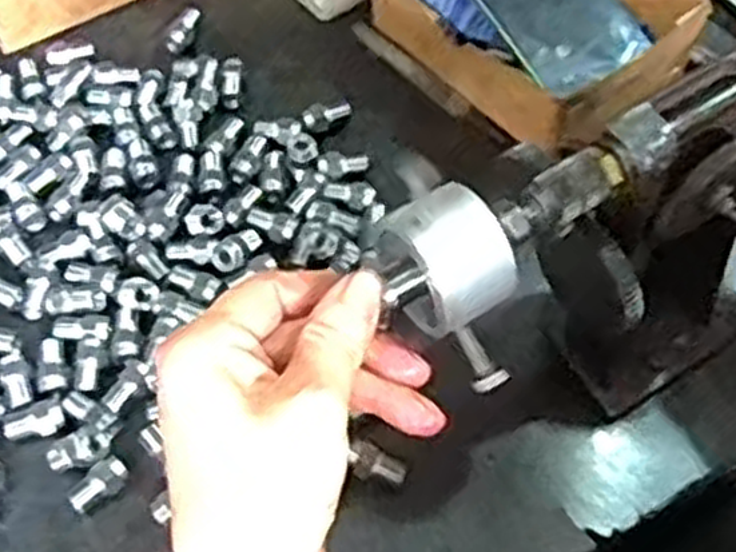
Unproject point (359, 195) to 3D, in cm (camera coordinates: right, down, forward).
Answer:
(-0.5, -4.5, 55.2)

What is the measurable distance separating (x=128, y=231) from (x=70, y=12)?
189 millimetres

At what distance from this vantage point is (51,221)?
54.9 centimetres

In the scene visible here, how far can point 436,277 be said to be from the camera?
33.0 centimetres

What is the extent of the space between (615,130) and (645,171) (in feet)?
0.065

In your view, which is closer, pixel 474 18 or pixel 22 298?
pixel 22 298

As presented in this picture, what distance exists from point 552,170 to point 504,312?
150mm

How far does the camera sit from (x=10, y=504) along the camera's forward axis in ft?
1.538

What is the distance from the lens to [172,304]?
514 millimetres

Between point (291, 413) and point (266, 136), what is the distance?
0.310 meters

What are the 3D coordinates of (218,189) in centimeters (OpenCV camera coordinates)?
(-8.5, -4.9, 55.7)

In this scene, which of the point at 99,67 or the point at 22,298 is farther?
the point at 99,67

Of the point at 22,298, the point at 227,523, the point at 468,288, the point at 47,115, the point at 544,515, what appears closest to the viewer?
the point at 227,523

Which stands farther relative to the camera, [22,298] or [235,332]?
[22,298]

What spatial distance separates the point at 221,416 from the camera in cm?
29.4

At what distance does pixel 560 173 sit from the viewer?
362 millimetres

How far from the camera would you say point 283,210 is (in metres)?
0.550

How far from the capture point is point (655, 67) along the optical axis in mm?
564

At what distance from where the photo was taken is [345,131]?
0.592 metres

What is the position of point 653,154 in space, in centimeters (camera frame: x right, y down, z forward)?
(10.5, -4.5, 36.8)

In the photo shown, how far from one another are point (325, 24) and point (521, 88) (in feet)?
0.512

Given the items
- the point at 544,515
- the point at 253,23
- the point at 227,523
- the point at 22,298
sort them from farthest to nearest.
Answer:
the point at 253,23
the point at 22,298
the point at 544,515
the point at 227,523

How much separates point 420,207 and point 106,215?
0.253 metres
